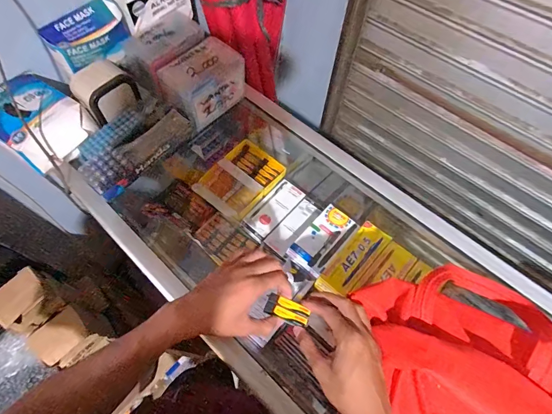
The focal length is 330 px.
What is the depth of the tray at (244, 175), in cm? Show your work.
Endpoints: (267, 152), (213, 206)
Physical span ≈ 17.4 cm
Span in the image = √((267 − 213)² + (206 − 152)²) = 76 px
Distance from the camera = focal length × physical span / span in the image = 330 × 17.4 / 76 = 75.6 cm
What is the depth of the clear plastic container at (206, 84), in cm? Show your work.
Endpoints: (172, 105), (240, 54)
Physical span ≈ 15.0 cm
Span in the image = √((240 − 172)² + (105 − 54)²) = 85 px
Distance from the camera = focal length × physical span / span in the image = 330 × 15.0 / 85 = 58.2 cm
